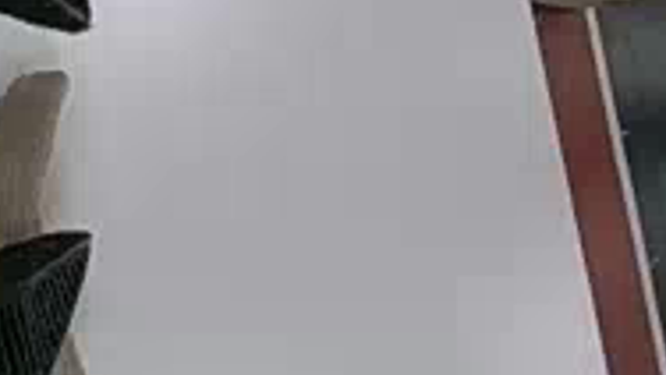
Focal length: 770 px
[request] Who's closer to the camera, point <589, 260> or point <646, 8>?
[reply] point <589, 260>
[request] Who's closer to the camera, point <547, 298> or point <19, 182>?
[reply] point <19, 182>
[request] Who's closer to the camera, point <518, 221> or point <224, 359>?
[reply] point <224, 359>
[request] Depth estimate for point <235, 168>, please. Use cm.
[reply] 28.1
